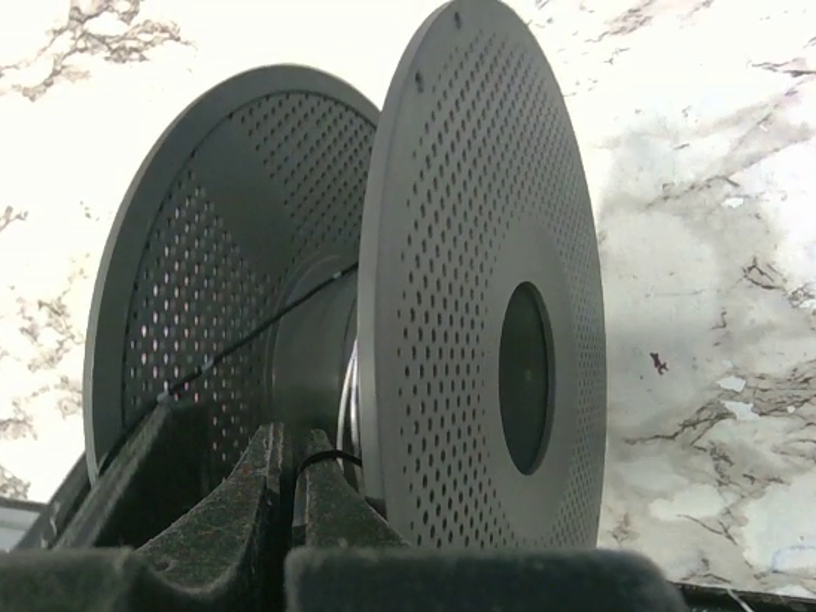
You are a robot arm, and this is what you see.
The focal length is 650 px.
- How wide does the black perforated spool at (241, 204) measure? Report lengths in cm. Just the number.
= 4.8
